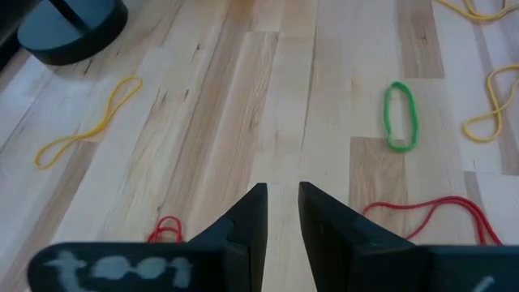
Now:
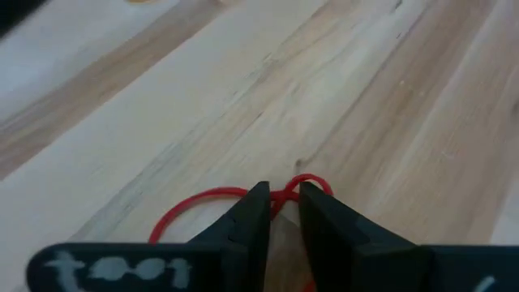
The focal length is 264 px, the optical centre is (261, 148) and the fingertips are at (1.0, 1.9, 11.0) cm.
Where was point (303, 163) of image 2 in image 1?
[160, 207]
